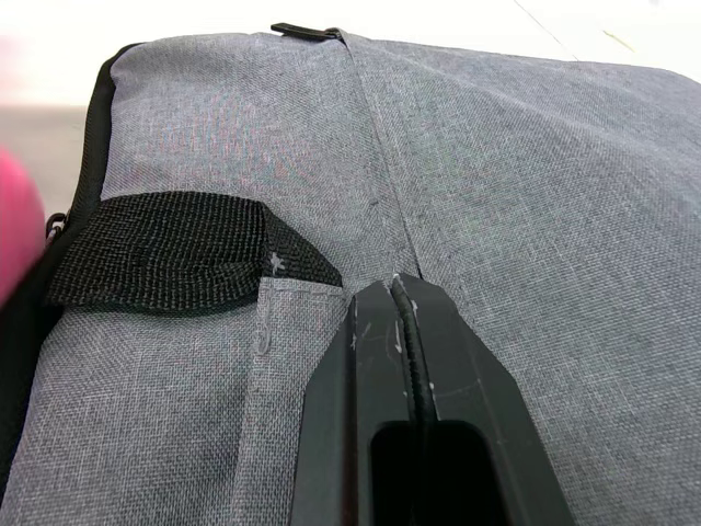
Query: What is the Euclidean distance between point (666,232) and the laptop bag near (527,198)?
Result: 31 millimeters
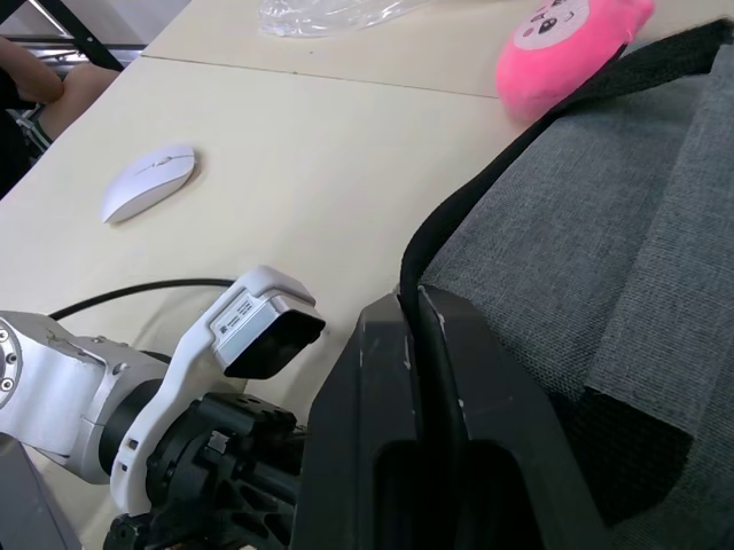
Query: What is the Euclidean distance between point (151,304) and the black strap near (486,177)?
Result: 290 millimeters
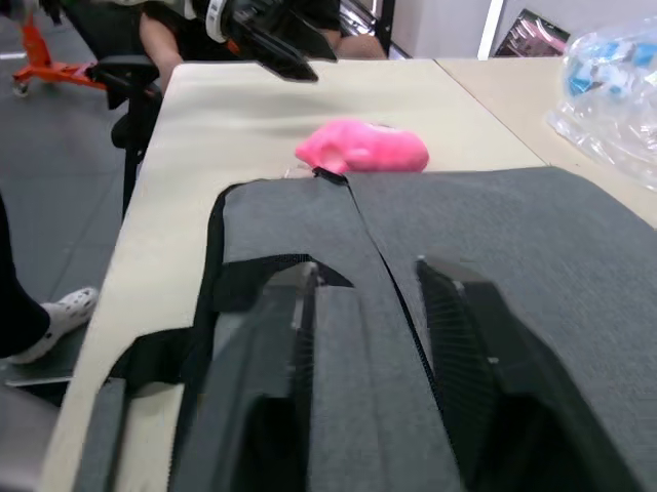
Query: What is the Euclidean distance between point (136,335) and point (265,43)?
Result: 275 millimeters
